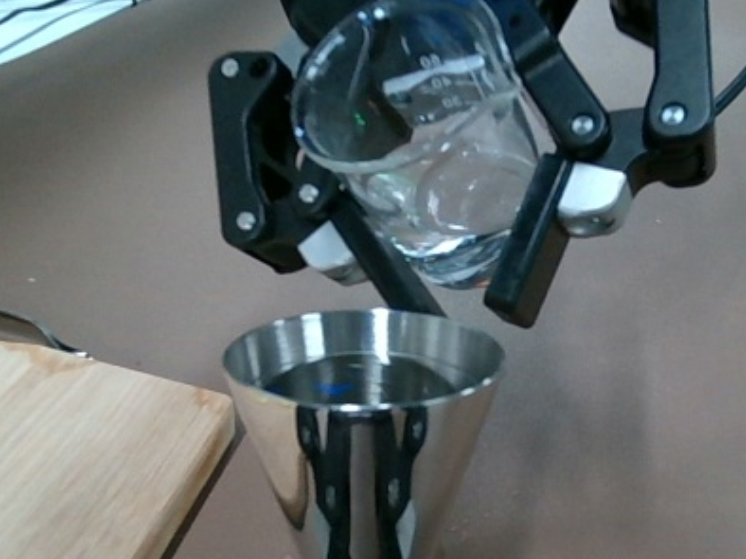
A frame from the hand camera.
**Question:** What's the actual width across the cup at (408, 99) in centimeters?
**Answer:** ~6.3 centimetres.

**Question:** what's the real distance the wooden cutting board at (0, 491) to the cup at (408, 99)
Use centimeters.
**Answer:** ~16.8 centimetres.

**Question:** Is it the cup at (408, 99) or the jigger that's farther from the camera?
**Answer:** The cup.

